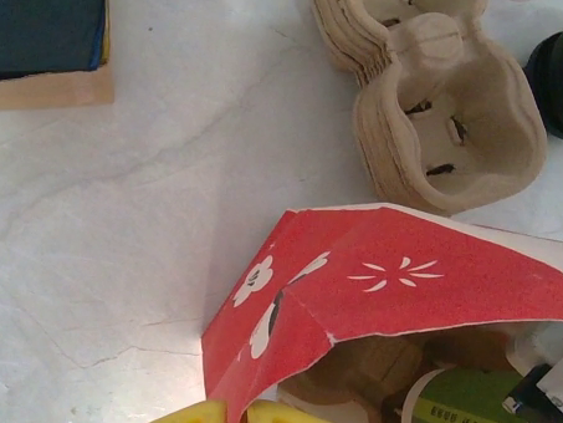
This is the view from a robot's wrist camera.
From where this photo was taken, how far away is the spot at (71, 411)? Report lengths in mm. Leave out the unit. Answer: 300
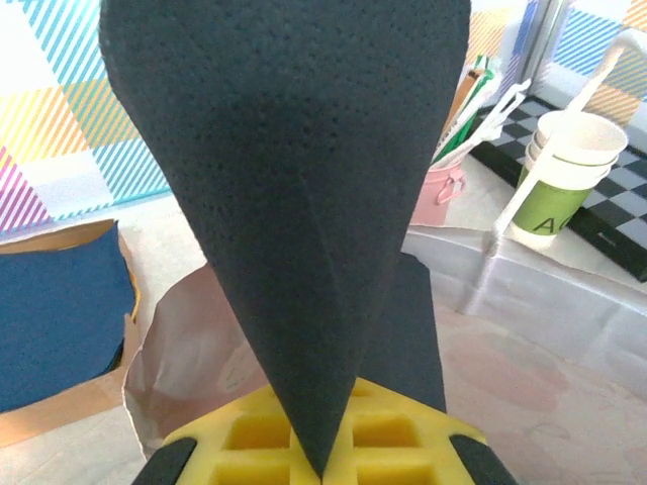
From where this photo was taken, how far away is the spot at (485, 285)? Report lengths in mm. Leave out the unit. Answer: 162
